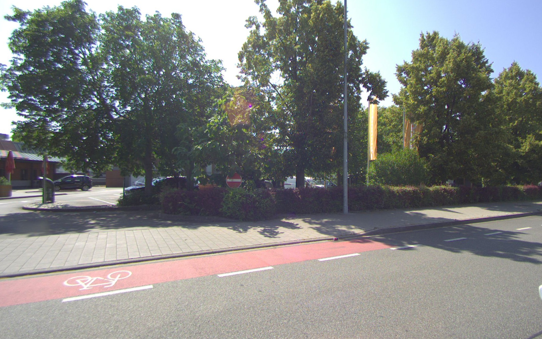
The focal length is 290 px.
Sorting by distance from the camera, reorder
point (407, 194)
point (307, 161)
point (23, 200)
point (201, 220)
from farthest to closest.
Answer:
point (23, 200) > point (407, 194) > point (307, 161) > point (201, 220)

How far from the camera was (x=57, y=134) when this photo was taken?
1524 centimetres

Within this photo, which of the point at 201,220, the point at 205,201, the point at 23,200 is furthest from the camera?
the point at 23,200

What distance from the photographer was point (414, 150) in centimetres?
1691

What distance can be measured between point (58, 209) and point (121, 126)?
15.9 ft

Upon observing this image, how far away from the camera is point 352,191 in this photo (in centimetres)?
1206

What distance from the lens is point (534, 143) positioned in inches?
864

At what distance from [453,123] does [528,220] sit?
9.74 metres

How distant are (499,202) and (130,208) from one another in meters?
20.2

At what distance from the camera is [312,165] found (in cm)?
1291

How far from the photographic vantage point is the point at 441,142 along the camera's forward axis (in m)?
19.5

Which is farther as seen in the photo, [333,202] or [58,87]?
[58,87]

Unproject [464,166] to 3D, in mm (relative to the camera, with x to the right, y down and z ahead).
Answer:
(12098, -183, 17719)

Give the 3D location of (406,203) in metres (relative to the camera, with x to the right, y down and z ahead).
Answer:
(6.59, 1.61, 13.84)

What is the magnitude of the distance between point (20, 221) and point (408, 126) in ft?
66.9

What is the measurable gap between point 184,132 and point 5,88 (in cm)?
797

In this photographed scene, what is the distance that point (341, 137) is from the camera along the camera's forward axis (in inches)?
453

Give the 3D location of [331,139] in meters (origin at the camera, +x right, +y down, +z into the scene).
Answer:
(2.51, -1.17, 11.75)

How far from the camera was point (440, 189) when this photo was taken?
593 inches

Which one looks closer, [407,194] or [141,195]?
[407,194]

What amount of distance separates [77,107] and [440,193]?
18.2 meters

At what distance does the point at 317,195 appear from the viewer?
36.0 ft

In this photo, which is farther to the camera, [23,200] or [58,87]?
[23,200]
